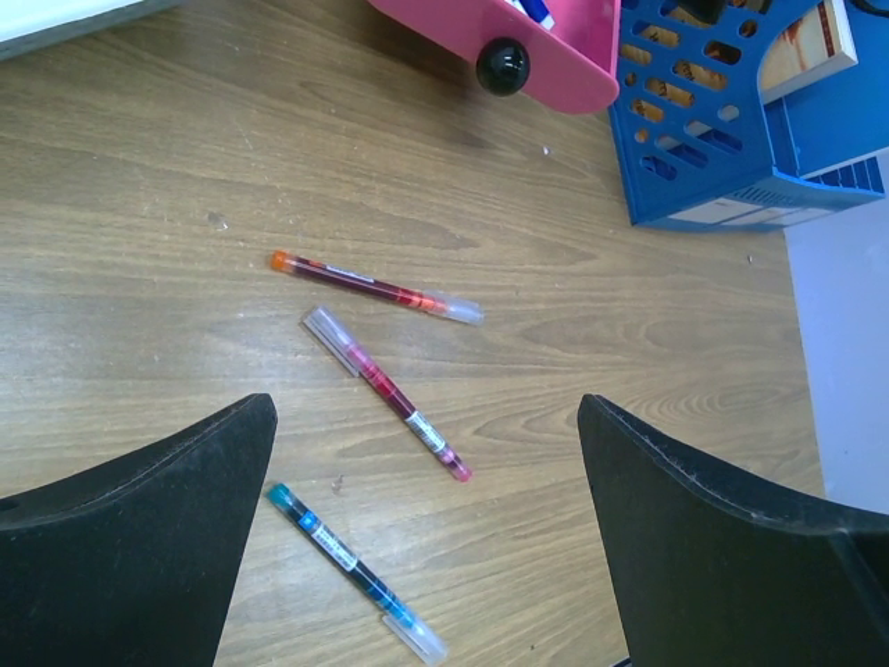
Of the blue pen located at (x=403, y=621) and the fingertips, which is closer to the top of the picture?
the fingertips

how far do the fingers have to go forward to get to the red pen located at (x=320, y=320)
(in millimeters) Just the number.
118

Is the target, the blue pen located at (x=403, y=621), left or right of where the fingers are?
left

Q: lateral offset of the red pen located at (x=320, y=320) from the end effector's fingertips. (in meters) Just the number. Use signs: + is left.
+0.063

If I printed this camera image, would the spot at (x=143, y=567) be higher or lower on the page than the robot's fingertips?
lower

